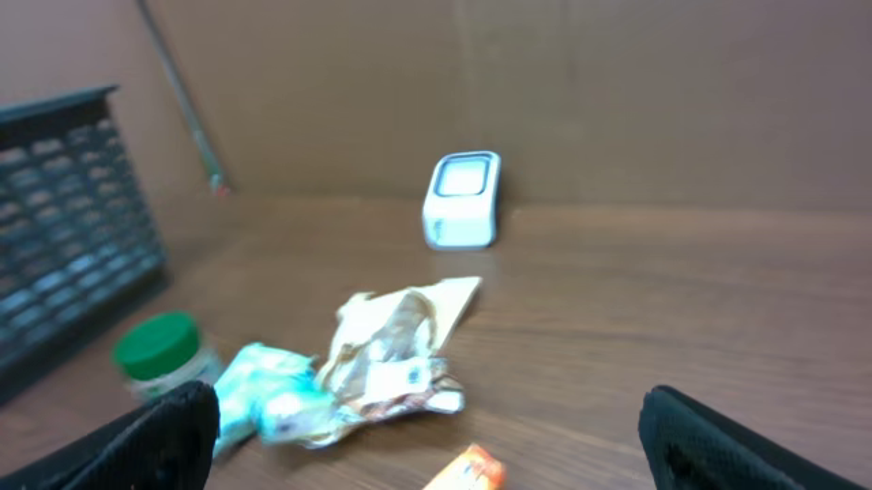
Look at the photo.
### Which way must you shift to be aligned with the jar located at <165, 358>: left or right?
left

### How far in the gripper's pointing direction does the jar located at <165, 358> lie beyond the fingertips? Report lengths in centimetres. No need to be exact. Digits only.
22

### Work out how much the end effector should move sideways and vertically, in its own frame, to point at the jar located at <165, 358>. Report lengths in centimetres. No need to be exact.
22 left and 17 down

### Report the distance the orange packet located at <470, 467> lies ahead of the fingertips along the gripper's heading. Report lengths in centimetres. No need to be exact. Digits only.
11

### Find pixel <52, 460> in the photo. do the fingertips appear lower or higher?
higher

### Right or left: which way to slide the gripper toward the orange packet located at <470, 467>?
right

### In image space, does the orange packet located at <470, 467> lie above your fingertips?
no

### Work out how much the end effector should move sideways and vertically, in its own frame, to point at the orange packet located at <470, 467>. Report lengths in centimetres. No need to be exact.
2 right and 15 down

